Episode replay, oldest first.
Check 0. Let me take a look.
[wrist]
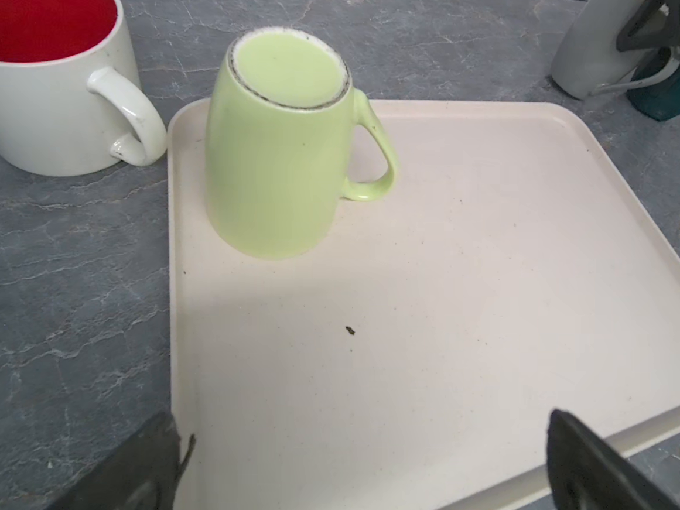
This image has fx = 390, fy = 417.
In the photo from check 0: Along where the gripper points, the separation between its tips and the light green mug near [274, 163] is 11.3 cm.
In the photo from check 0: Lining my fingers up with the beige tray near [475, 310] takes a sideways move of 7.4 cm to the right.
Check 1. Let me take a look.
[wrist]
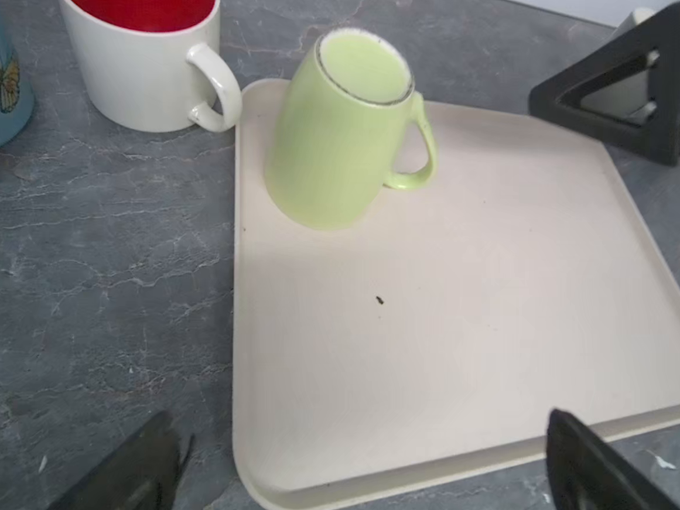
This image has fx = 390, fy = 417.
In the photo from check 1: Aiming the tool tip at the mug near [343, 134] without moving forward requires 1.2 cm to the left and 2.3 cm up.
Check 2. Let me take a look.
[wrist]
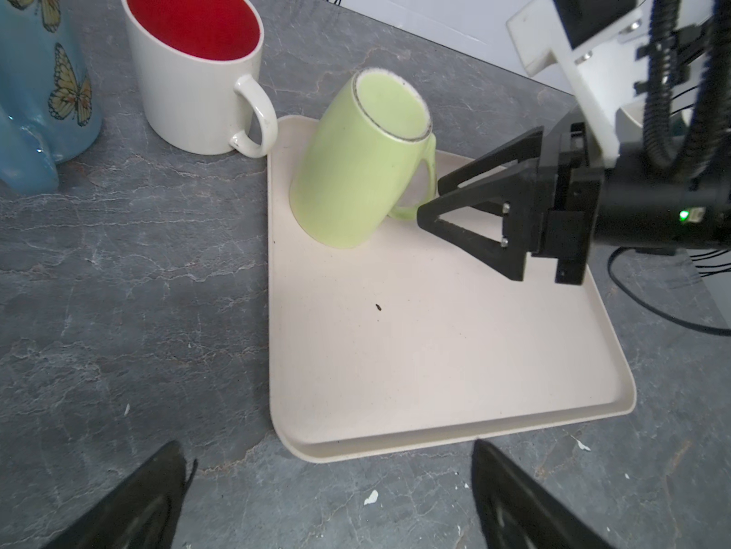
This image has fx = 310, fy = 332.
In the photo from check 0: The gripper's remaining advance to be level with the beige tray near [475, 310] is 14.1 cm.
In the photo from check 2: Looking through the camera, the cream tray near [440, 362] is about 26.1 cm away.
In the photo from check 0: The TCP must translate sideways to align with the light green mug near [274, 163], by 4.3 cm to the left.
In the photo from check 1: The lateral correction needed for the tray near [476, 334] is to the right.
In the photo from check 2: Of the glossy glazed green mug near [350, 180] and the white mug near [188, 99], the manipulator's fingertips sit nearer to the glossy glazed green mug.
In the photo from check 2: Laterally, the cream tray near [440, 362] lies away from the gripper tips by 9.4 cm to the right.
